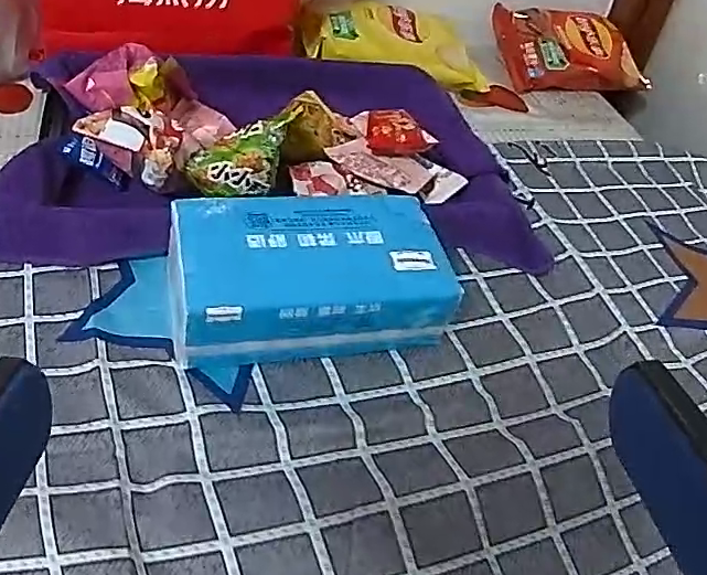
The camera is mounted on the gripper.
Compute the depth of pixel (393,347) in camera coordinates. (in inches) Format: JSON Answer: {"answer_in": 16.3}
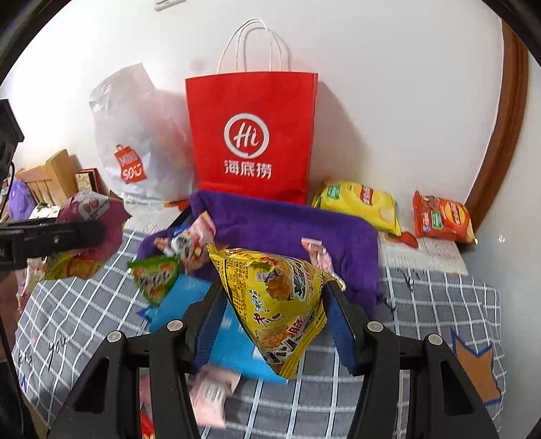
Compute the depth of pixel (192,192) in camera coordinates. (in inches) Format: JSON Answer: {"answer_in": 18.5}
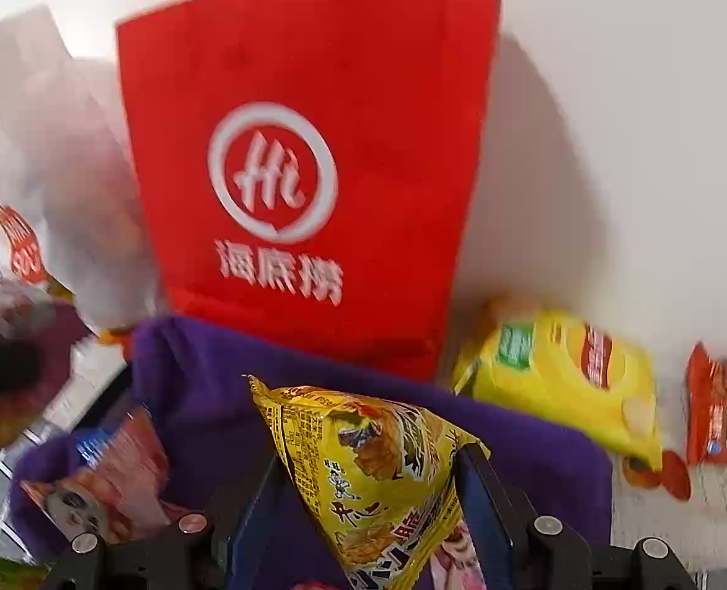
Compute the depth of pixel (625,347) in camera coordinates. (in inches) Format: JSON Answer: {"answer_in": 10.7}
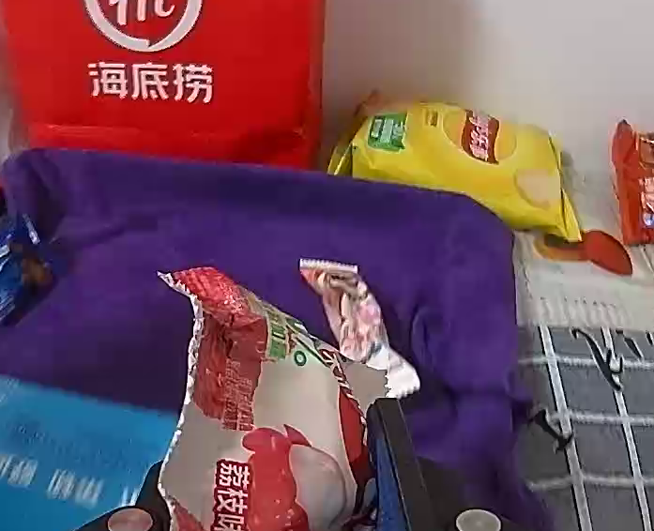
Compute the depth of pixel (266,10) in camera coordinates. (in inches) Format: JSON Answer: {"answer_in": 13.1}
